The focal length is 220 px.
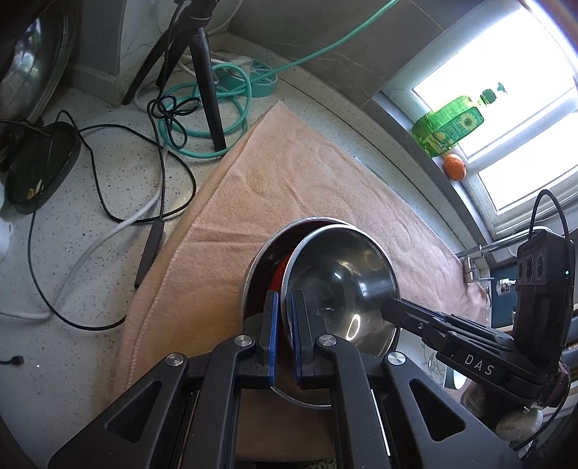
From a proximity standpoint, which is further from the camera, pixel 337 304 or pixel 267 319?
pixel 337 304

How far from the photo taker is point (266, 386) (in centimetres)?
6.5

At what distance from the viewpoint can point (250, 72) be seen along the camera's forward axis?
1.026 ft

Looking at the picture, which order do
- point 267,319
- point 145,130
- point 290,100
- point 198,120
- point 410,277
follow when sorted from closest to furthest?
point 267,319 < point 145,130 < point 198,120 < point 410,277 < point 290,100

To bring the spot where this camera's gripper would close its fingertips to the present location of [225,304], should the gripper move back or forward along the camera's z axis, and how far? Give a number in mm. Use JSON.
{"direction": "forward", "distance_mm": 53}

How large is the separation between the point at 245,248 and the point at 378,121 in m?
0.426

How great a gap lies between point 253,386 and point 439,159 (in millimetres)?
646

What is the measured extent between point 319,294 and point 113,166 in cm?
26.5

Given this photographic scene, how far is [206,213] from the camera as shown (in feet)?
0.639

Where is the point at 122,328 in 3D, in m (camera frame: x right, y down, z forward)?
(-0.152, 0.083, 0.155)

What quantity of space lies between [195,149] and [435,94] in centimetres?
60.1

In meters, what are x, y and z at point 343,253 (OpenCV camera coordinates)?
(0.048, 0.011, 0.179)

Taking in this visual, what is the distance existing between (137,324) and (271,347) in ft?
0.430

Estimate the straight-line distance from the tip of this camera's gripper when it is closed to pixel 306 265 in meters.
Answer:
0.045

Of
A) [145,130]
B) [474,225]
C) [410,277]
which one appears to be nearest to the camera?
[145,130]

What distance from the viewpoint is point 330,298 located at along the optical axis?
17.8cm

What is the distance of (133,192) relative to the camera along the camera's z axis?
20.0cm

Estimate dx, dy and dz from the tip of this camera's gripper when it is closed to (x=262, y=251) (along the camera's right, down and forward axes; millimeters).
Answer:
(-13, -27, 5)

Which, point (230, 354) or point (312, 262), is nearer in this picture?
point (230, 354)

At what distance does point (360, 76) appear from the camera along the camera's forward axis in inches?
13.57

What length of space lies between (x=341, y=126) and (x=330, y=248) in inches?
14.51

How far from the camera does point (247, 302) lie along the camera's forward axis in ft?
0.418

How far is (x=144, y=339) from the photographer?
13.8 cm

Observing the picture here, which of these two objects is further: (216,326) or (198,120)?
(198,120)

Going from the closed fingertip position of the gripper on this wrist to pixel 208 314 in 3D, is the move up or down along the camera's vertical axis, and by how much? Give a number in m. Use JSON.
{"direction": "down", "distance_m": 0.028}

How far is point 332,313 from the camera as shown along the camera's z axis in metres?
0.176

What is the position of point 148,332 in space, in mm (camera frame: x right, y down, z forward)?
(-109, 74, 142)
